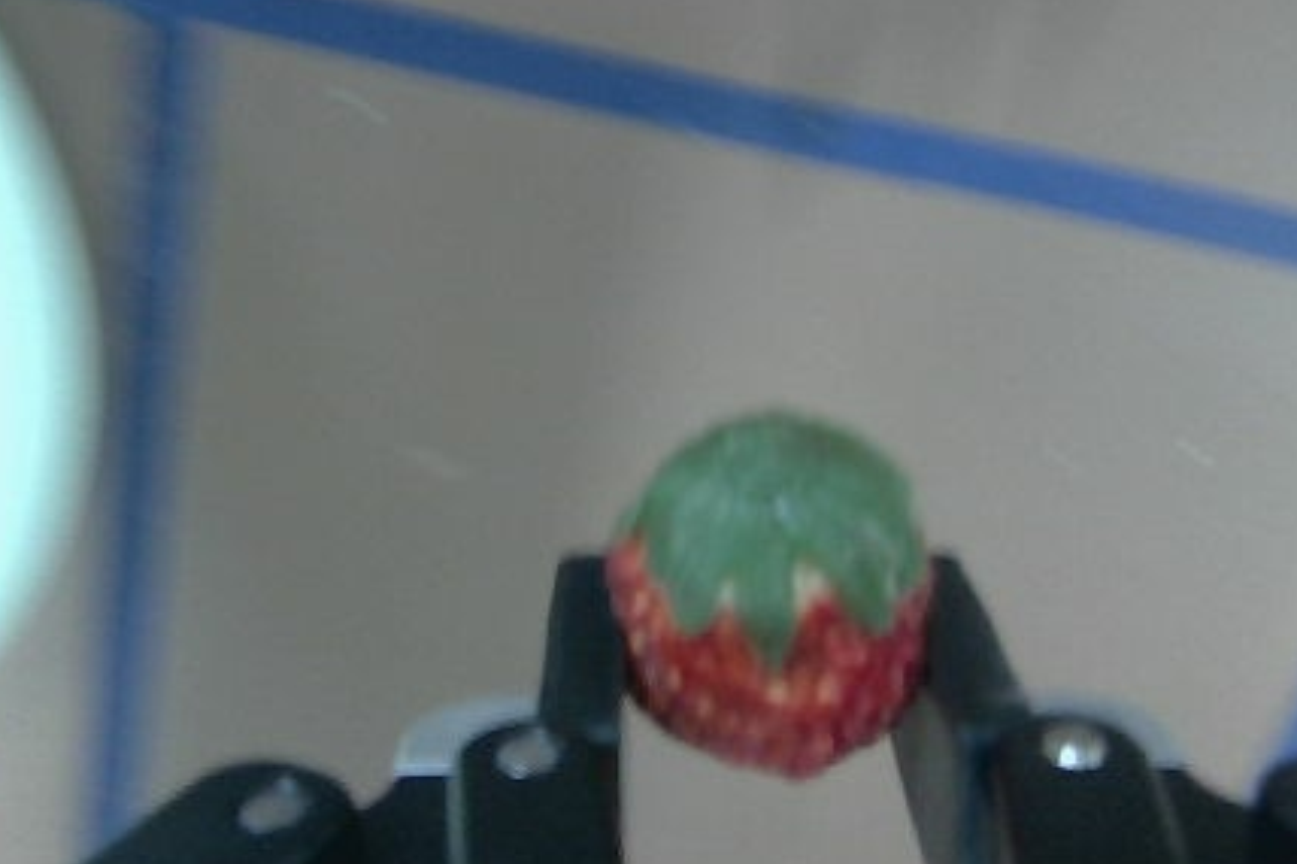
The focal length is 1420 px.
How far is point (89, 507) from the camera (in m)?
0.23
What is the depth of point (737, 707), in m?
0.13
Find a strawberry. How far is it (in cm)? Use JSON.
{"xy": [768, 571], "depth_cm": 13.1}
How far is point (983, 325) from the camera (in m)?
0.24
